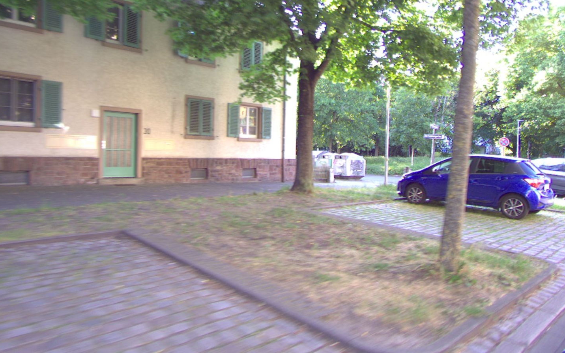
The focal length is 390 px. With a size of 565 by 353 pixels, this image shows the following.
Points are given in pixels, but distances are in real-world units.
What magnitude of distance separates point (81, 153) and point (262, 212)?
23.3ft

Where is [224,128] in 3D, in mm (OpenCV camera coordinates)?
(-2382, -1879, 15747)

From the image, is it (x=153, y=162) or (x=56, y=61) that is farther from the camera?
(x=153, y=162)

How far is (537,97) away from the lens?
115 ft

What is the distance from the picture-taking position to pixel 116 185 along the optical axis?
477 inches

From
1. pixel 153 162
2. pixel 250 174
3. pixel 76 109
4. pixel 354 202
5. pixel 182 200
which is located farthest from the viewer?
pixel 250 174

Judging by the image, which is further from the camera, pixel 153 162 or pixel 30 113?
pixel 153 162

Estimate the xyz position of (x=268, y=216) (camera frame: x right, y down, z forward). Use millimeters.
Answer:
(-293, 769, 7911)

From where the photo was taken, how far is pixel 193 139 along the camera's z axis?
14.8m

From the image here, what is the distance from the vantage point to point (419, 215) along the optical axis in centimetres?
944

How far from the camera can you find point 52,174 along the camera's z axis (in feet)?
37.4

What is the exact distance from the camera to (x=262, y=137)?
17.2 meters

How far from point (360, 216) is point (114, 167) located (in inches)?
332

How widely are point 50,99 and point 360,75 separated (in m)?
9.66

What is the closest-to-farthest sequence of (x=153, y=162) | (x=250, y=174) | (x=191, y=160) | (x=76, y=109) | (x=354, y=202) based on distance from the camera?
(x=354, y=202), (x=76, y=109), (x=153, y=162), (x=191, y=160), (x=250, y=174)

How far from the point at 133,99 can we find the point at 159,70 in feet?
4.67

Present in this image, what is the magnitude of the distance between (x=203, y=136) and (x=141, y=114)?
2.60 meters

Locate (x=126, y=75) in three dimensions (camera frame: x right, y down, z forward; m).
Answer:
(-5.29, -3.29, 12.79)

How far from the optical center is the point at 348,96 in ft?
123

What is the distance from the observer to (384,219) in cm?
872

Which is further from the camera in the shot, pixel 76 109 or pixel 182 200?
pixel 76 109

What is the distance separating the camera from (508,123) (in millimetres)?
40801

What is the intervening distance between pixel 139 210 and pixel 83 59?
6620 millimetres
